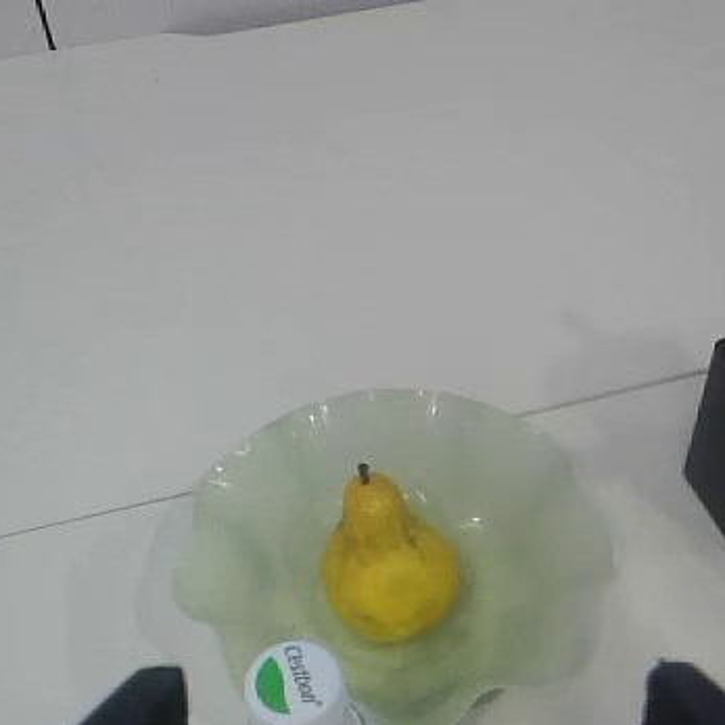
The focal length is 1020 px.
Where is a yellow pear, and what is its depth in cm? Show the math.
Location: (389, 569)
Opposite edges: (341, 520), (434, 623)
Span in pixels = sqrt((434 - 341)^2 + (623 - 520)^2) = 139 px
Physical span ≈ 6.8 cm
Distance = focal length * physical span / span in pixels = 1020 * 6.8 / 139 = 49.9 cm
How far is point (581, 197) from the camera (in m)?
0.801
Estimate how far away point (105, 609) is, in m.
0.565
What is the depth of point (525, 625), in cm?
53.3
